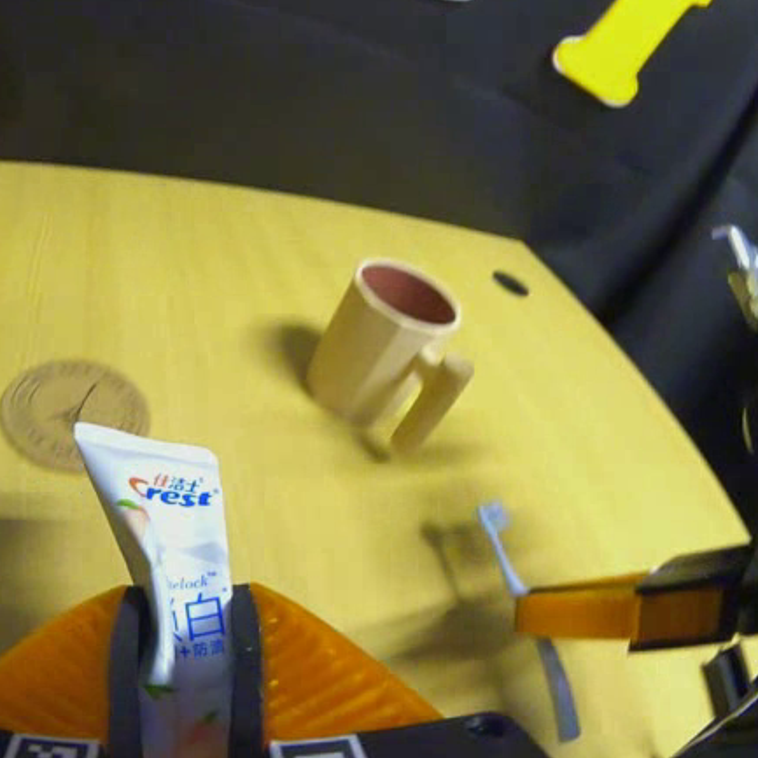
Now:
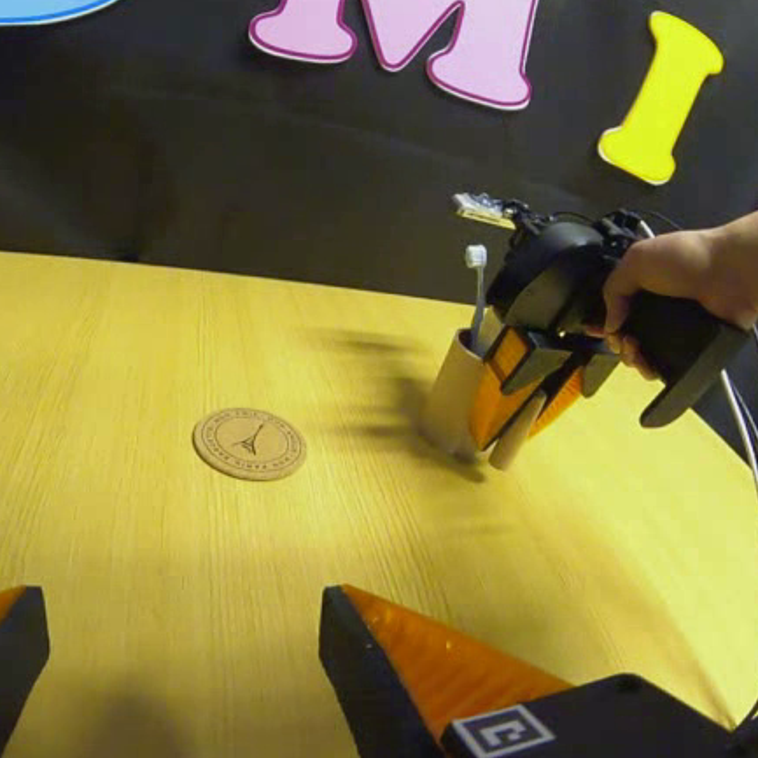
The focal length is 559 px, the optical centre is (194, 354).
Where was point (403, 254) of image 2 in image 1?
[307, 152]
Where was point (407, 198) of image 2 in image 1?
[313, 88]
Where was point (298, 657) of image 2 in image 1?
hidden
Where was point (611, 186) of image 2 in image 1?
[561, 98]
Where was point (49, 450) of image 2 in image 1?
out of view
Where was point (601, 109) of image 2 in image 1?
[562, 18]
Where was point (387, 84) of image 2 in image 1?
out of view
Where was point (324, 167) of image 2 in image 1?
[206, 47]
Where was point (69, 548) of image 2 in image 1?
out of view
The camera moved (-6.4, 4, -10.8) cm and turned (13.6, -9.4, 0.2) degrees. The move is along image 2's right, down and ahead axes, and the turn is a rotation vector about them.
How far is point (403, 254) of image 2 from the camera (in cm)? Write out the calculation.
Same point in image 1: (307, 152)
Lens distortion: too large to triangulate
Estimated depth ≈ 69.4 cm
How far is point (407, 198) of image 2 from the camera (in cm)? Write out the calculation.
Same point in image 1: (313, 88)
Lens distortion: too large to triangulate
Estimated depth ≈ 63.8 cm
